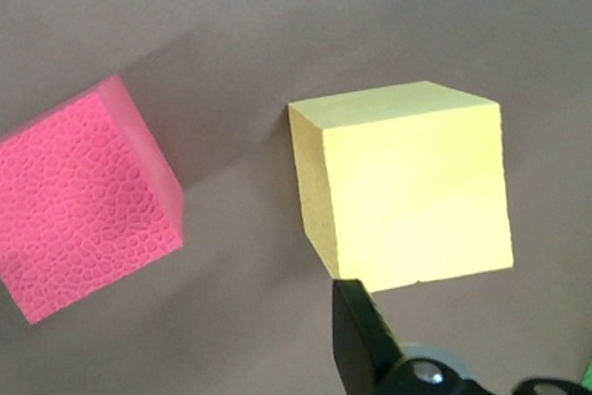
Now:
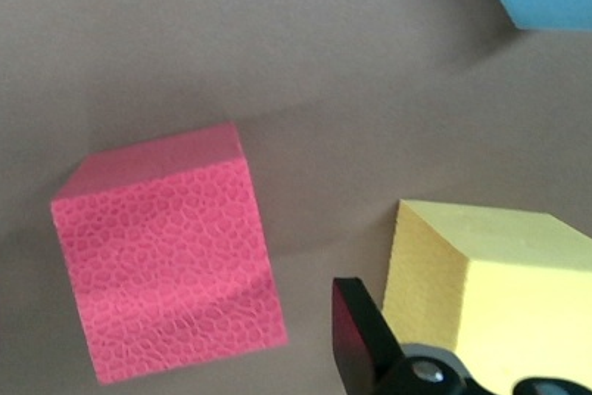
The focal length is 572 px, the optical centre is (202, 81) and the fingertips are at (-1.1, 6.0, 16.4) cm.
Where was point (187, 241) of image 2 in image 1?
[67, 178]
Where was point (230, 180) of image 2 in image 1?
[88, 115]
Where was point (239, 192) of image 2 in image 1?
[99, 123]
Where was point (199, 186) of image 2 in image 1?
[63, 127]
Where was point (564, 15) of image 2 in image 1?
out of view
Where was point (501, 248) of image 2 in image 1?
[360, 115]
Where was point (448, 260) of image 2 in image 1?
[314, 138]
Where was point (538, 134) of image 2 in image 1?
[395, 11]
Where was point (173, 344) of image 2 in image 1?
[83, 272]
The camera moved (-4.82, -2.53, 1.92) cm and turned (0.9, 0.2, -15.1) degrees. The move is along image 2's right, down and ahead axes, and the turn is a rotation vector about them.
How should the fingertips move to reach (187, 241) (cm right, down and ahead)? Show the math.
Match in image 1: (67, 178)
Lens distortion: small
With the camera's turn undone = (67, 178) rotated by (-0.9, -0.2, 15.1) degrees = (43, 148)
Shift in x = 43 − 187 = -144 px
Pixels from centre = 43 − 202 = -159 px
Depth = (focal length × move right − pixels from centre × move ahead) ÷ shift = (572 × (-4.82) − (-159) × 1.92) ÷ (-144) = (-2757.04 − (-305.28)) ÷ (-144) = -2451.76 ÷ (-144) = 17.0 cm
Right of the camera = (x − centre x) × depth ÷ focal length = (187 − 202) × 17.0 ÷ 572 = -0.4 cm
Down from the camera = (y − centre y) × depth ÷ focal length = (241 − 81) × 17.0 ÷ 572 = 4.8 cm
Offset = (right, down, depth) − fingertips = (-0.4, 4.8, 17.0) − (-1.1, 6.0, 16.4) = (0.7, -1.2, 0.6) cm
Between the fingers? maybe
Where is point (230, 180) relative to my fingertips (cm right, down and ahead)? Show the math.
Match in image 1: (88, 115)
Lens distortion: small
With the camera's turn undone = (88, 115) rotated by (-0.9, -0.2, 15.1) degrees = (80, 93)
Shift in x = 80 − 230 = -150 px
Pixels from centre = 80 − 202 = -122 px
Depth = (focal length × move right − pixels from centre × move ahead) ÷ shift = (572 × (-4.82) − (-122) × 1.92) ÷ (-150) = (-2757.04 − (-234.24)) ÷ (-150) = -2522.8 ÷ (-150) = 16.8 cm
Right of the camera = (x − centre x) × depth ÷ focal length = (230 − 202) × 16.8 ÷ 572 = 0.8 cm
Down from the camera = (y − centre y) × depth ÷ focal length = (180 − 81) × 16.8 ÷ 572 = 2.9 cm
Offset = (right, down, depth) − fingertips = (0.8, 2.9, 16.8) − (-1.1, 6.0, 16.4) = (1.9, -3.1, 0.4) cm
Between the fingers? no
